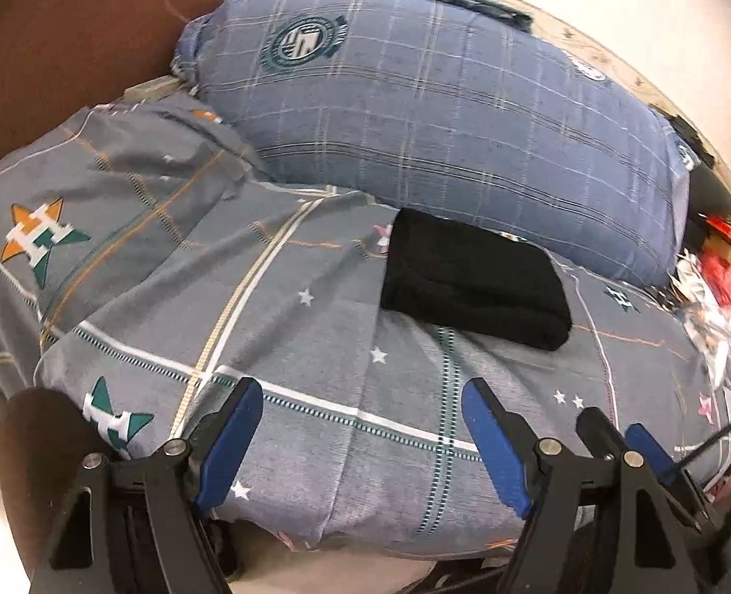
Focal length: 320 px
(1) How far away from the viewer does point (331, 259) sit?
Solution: 37.8 cm.
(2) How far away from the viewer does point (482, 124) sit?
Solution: 50.7 cm.
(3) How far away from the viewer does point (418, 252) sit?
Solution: 32.0 cm.
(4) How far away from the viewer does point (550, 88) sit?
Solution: 46.7 cm.
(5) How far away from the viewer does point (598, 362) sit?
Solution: 33.2 cm.
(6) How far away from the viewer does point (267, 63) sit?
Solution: 47.1 cm.
